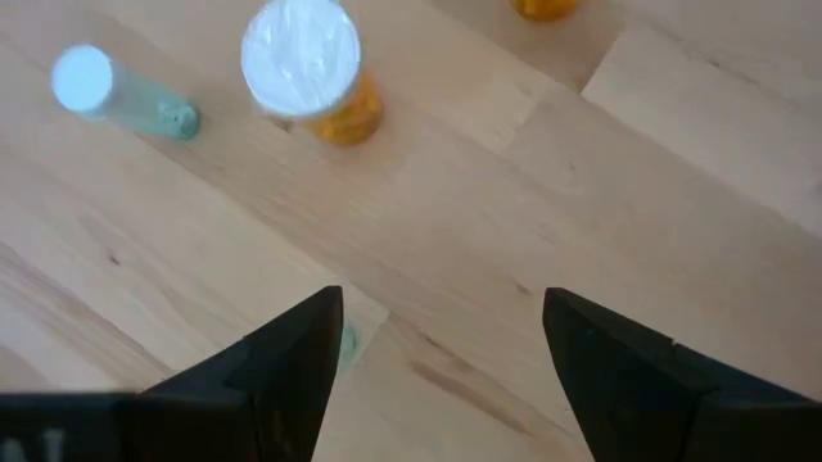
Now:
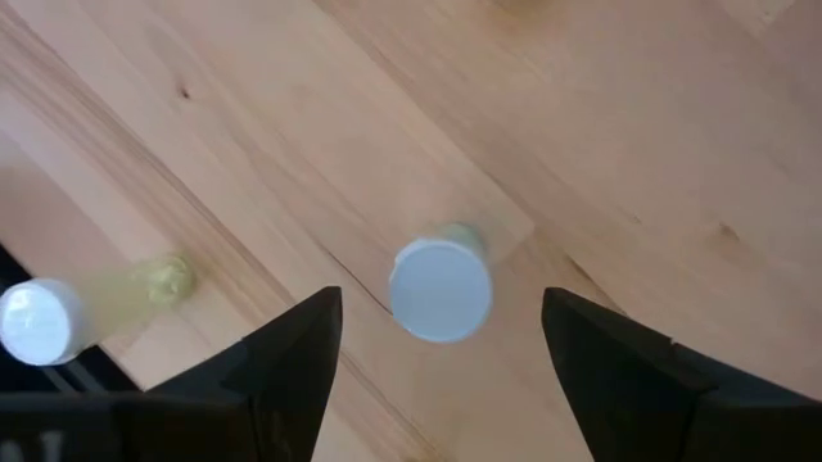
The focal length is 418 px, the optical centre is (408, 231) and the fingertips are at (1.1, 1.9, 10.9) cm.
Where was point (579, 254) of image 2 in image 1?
[429, 329]
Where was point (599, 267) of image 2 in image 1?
[442, 334]
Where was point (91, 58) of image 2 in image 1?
[38, 246]
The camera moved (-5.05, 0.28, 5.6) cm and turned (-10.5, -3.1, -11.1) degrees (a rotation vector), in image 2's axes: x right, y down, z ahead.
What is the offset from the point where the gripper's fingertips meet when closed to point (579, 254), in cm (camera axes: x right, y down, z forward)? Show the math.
In image 1: (429, 329)
Lens distortion: small
Corrected for the turn = (429, 329) rotated by (10.5, 3.1, 11.1) degrees = (439, 256)
Disparity in x = 439 - 579 = -140 px
Pixels from centre = 439 - 408 = 31 px
Depth = (focal length * move right - pixels from centre * move ahead) / disparity = (418 * (-5.05) - 31 * 5.6) / (-140) = (-2110.9 - 173.6) / (-140) = -2284.5 / (-140) = 16.3 cm
Right of the camera = (x - centre x) * depth / focal length = (579 - 408) * 16.3 / 418 = 6.7 cm
Down from the camera = (y - centre y) * depth / focal length = (254 - 231) * 16.3 / 418 = 0.9 cm
Offset = (right, down, depth) - fingertips = (6.7, 0.9, 16.3) - (1.1, 1.9, 10.9) = (5.6, -1.0, 5.4) cm
Would the fingertips close on that exact spot? no
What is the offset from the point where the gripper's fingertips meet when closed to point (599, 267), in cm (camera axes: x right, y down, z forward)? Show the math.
In image 1: (442, 334)
Lens distortion: small
Corrected for the turn = (442, 334) rotated by (10.5, 3.1, 11.1) degrees = (451, 263)
Disparity in x = 451 - 599 = -148 px
Pixels from centre = 451 - 408 = 43 px
Depth = (focal length * move right - pixels from centre * move ahead) / disparity = (418 * (-5.05) - 43 * 5.6) / (-148) = (-2110.9 - 240.8) / (-148) = -2351.7 / (-148) = 15.9 cm
Right of the camera = (x - centre x) * depth / focal length = (599 - 408) * 15.9 / 418 = 7.3 cm
Down from the camera = (y - centre y) * depth / focal length = (267 - 231) * 15.9 / 418 = 1.4 cm
Offset = (right, down, depth) - fingertips = (7.3, 1.4, 15.9) - (1.1, 1.9, 10.9) = (6.2, -0.5, 5.0) cm
Would the fingertips close on that exact spot? no
